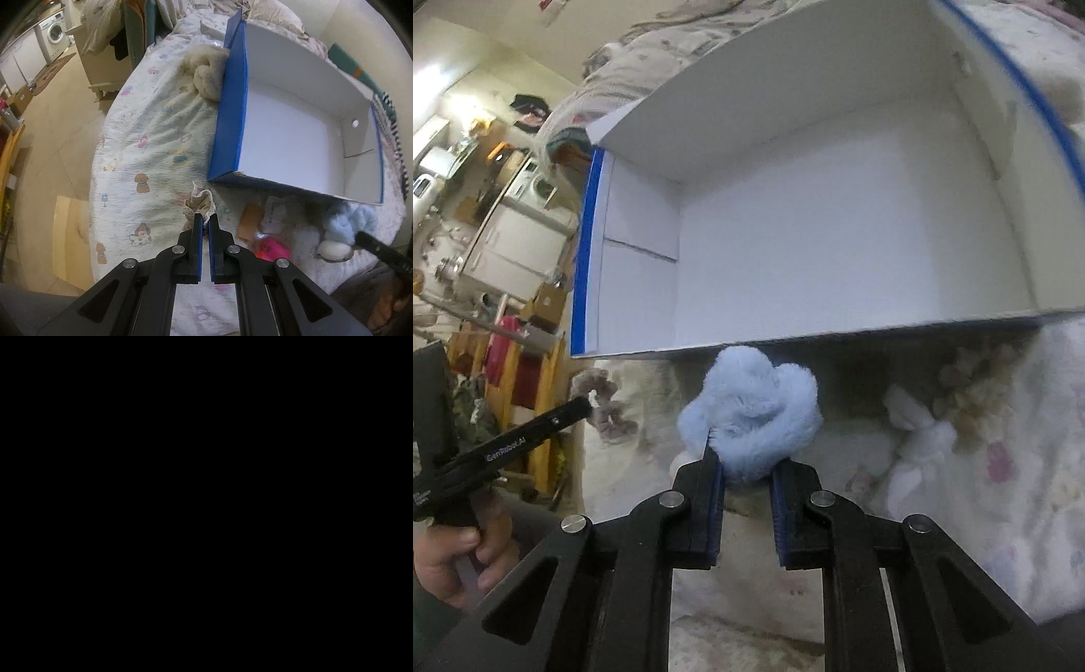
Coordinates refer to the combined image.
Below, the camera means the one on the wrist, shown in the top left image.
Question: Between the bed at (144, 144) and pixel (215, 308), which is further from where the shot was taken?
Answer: bed at (144, 144)

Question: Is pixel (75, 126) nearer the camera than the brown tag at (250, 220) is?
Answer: nope

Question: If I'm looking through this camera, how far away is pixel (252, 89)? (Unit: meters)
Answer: 0.264

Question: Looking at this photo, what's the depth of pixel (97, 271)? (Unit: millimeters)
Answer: 147

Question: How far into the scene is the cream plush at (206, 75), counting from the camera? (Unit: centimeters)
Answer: 23.9

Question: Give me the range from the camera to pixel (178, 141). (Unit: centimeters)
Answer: 24.2

